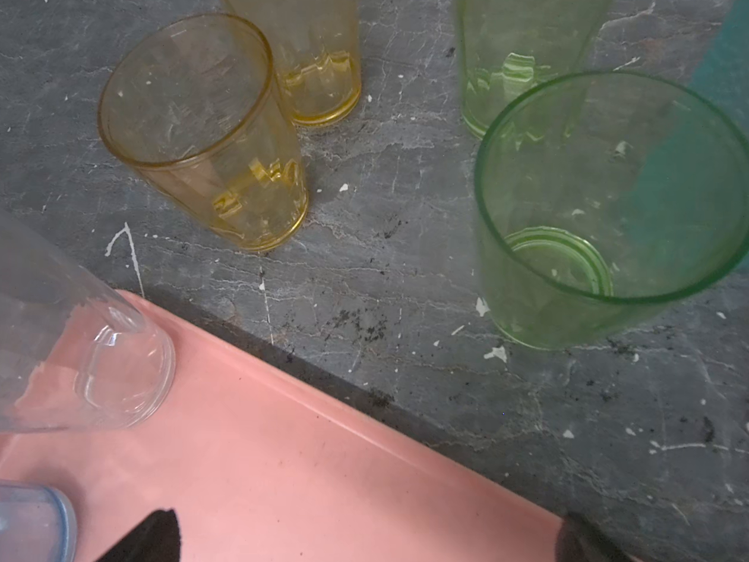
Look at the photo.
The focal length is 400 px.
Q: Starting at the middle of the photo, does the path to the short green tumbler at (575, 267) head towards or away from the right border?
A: Towards.
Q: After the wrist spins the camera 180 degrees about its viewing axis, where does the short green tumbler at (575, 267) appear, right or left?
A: Left.
